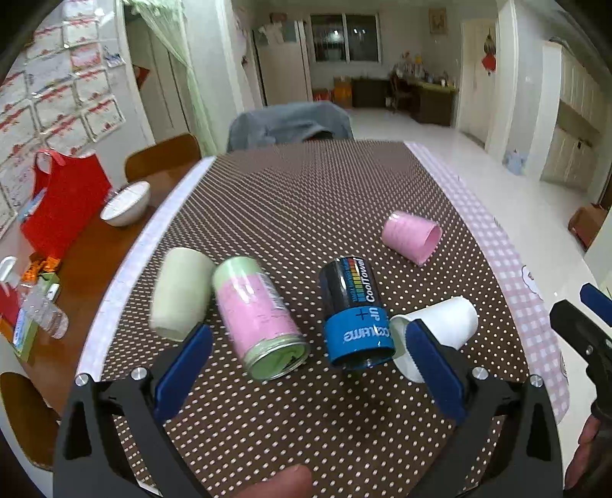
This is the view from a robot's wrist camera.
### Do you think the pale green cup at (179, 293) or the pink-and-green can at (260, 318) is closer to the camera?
Closer: the pink-and-green can

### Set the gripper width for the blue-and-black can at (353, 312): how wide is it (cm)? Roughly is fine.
Approximately 6 centimetres.

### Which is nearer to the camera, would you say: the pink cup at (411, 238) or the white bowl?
The pink cup, by the look of it.

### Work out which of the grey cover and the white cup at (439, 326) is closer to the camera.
That's the white cup.

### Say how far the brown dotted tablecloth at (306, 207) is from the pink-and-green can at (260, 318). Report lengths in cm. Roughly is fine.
I'd say 27 centimetres.

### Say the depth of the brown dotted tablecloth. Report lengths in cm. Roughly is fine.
The camera is 43 centimetres from the brown dotted tablecloth.

